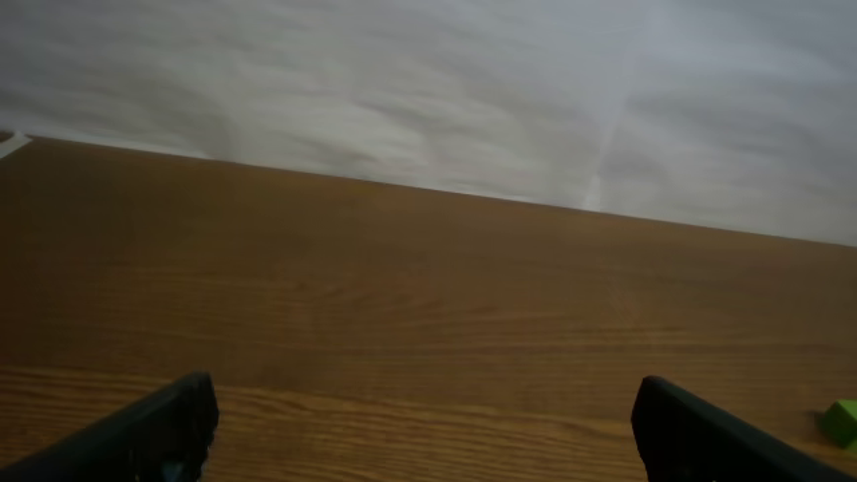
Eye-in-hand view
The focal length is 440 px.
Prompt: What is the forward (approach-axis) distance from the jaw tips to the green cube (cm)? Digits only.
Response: 18

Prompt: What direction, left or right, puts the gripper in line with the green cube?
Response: right

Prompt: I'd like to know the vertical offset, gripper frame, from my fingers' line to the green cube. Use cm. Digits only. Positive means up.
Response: -21

